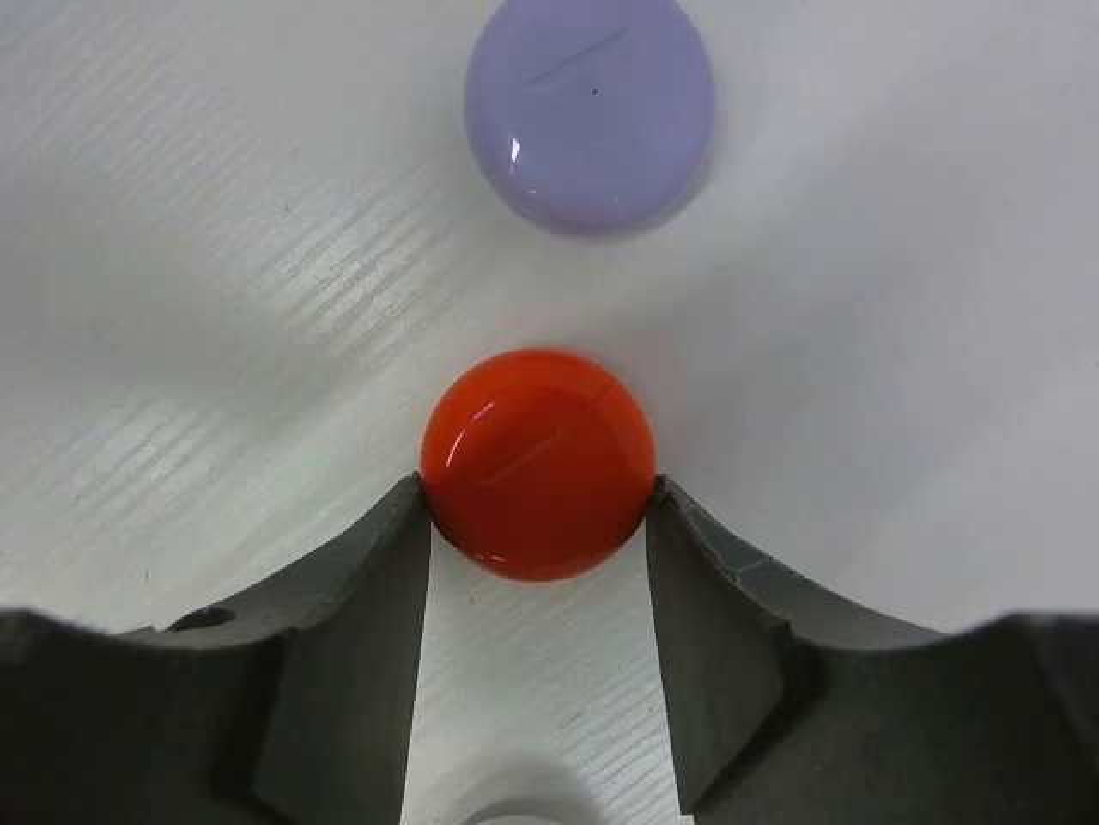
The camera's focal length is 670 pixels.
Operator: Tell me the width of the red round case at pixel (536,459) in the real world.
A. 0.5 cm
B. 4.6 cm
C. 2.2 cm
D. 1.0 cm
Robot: B. 4.6 cm
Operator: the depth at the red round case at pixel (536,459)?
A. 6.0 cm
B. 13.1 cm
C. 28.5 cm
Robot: B. 13.1 cm
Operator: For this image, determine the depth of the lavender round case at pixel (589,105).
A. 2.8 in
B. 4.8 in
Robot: B. 4.8 in
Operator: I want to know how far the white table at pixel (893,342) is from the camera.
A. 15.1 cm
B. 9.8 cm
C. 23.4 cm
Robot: A. 15.1 cm
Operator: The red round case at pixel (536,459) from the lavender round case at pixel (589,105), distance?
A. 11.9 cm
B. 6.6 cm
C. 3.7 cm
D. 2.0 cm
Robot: B. 6.6 cm
